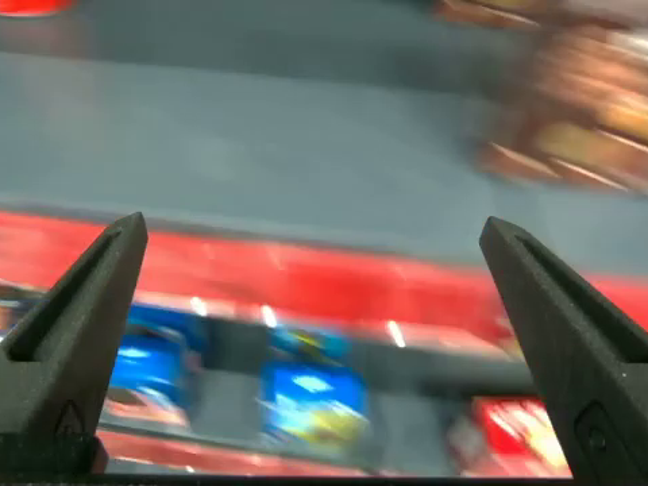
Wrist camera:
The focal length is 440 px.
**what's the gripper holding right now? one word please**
nothing

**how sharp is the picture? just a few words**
very blurry beyond the gripper

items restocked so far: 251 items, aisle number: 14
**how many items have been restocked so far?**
251 items have been restocked so far.

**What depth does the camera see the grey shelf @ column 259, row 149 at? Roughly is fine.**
approximately 240 mm

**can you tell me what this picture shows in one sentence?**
two dark gripper fingers are open in front of blurry grey shelves with red edging, with some colourful packs on them.

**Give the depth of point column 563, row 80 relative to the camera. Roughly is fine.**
approximately 216 mm

